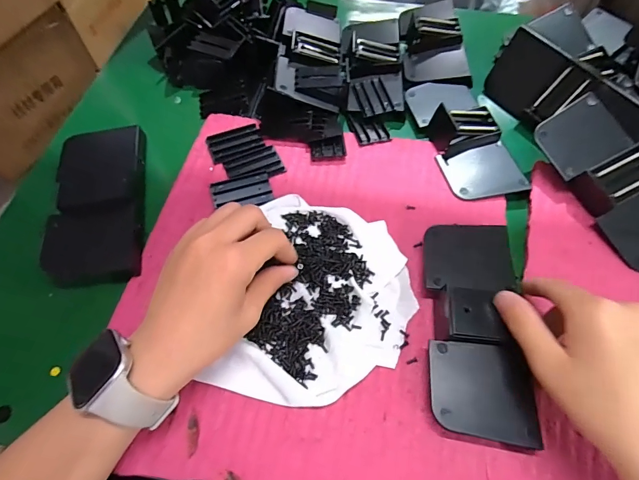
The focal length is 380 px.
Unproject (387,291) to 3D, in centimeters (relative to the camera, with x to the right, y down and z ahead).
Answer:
(5.6, 4.2, 30.9)

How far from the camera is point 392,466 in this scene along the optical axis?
0.25m

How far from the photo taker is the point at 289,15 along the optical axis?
17.45 inches

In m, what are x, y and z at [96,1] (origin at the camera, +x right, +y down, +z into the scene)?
(-0.830, -0.889, 1.410)

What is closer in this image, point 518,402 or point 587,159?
point 518,402

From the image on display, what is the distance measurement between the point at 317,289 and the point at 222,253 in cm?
10.0

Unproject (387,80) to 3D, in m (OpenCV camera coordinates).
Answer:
(0.076, -0.178, 0.422)

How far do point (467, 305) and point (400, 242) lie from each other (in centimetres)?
8.3

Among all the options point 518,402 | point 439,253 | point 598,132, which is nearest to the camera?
point 518,402

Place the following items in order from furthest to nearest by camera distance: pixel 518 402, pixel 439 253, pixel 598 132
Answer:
pixel 598 132 → pixel 439 253 → pixel 518 402

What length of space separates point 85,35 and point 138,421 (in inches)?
65.49

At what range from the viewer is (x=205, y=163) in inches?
14.74

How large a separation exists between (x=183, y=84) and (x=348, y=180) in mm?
230

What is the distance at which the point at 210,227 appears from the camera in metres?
0.25

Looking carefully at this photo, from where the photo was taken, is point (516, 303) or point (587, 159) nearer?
point (516, 303)

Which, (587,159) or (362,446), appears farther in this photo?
(587,159)

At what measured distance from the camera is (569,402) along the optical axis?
21.7 cm

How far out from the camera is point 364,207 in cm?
35.2

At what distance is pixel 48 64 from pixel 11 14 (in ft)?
0.47

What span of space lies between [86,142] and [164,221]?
0.11 m

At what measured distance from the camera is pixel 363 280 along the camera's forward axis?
31.2cm

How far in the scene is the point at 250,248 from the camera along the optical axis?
24.1 centimetres

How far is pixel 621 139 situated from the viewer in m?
0.34
